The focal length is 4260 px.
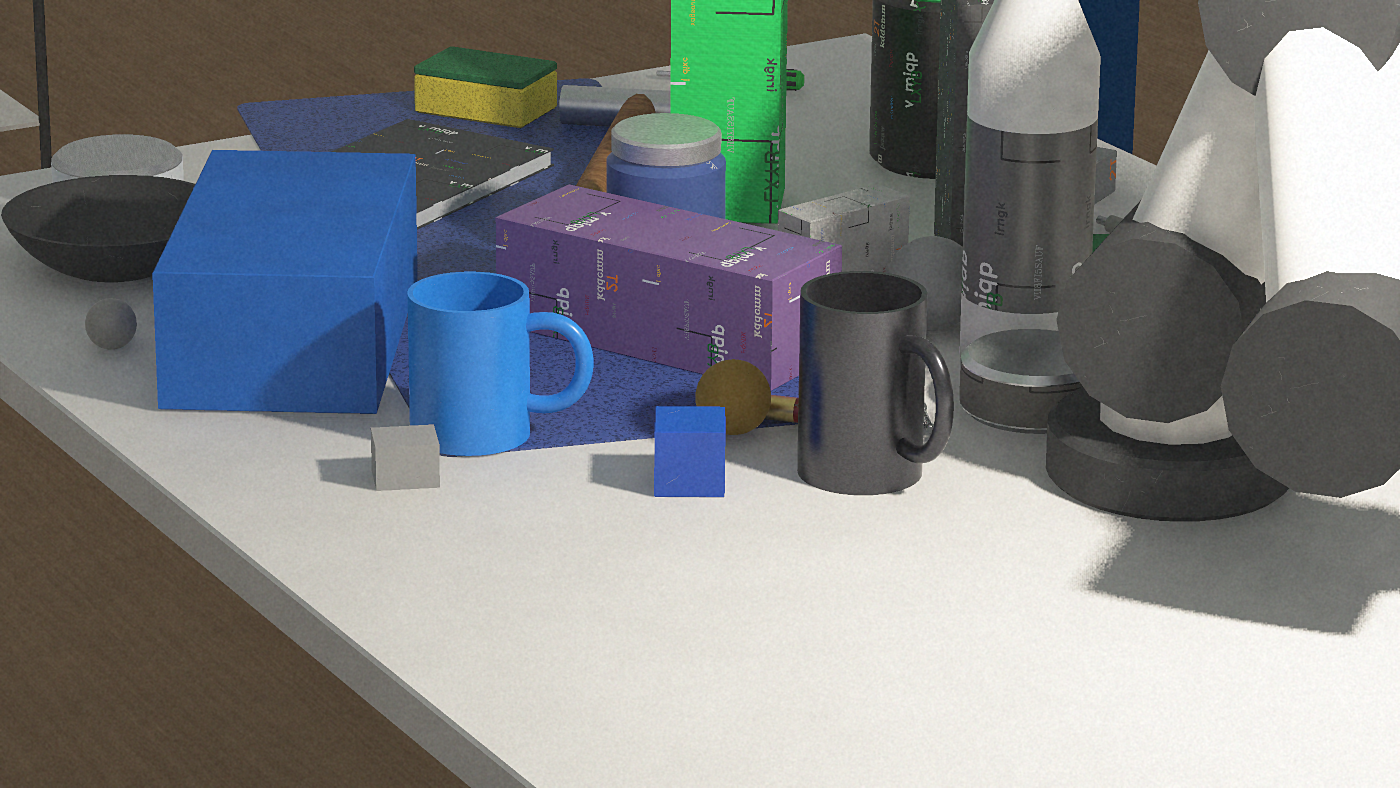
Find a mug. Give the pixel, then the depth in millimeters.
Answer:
[481,361], 2355 millimeters

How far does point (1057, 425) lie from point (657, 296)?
0.928ft

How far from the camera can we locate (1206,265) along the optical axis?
224.7cm

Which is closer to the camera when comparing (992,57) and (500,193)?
(992,57)

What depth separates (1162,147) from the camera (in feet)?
16.742

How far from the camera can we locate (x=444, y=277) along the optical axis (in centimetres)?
240.0

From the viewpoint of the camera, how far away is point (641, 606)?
218.8 cm

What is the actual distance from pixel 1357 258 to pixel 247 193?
0.722 meters

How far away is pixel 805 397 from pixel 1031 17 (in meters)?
0.274

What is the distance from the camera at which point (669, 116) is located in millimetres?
2624

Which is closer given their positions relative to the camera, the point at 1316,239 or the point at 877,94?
the point at 1316,239

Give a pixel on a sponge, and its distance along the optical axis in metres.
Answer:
(485, 87), 2.933 metres

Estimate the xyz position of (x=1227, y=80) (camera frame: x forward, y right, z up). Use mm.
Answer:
(2231, 276, 164)

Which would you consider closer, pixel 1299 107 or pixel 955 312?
pixel 1299 107

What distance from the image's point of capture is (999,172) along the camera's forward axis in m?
2.458

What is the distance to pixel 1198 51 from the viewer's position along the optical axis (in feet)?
17.976

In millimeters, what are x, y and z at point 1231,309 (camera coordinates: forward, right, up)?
(2250, 281, 45)

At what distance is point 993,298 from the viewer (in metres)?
2.487

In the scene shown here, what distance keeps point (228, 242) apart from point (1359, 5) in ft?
2.231
